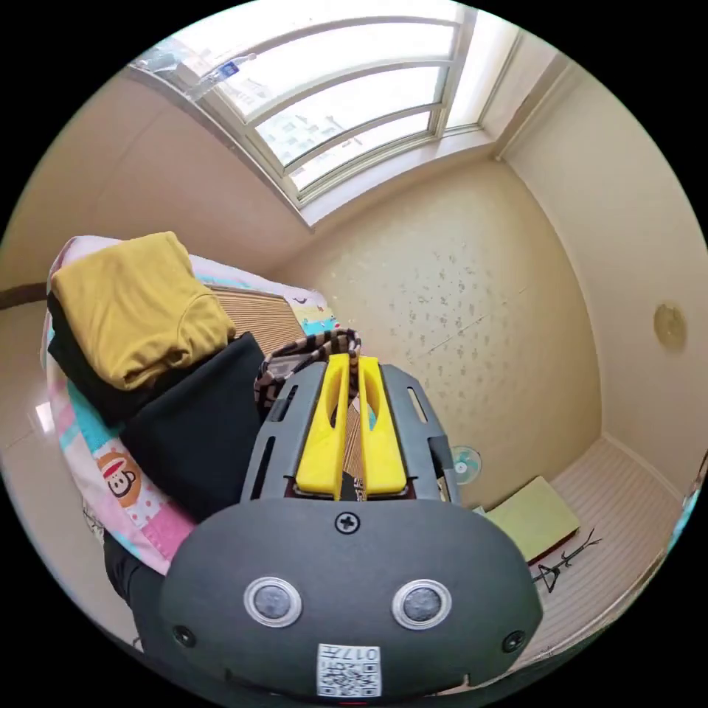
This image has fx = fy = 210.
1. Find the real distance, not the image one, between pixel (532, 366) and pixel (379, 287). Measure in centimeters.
approximately 194 centimeters
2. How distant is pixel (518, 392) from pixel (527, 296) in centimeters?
approximately 108 centimeters
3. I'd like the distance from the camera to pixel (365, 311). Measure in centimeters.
approximately 203 centimeters
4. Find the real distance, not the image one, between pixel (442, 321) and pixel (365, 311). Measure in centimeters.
approximately 78 centimeters
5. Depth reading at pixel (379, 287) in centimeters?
approximately 197 centimeters
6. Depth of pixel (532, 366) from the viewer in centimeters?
approximately 187 centimeters
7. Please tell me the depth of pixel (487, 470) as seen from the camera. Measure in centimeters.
approximately 215 centimeters
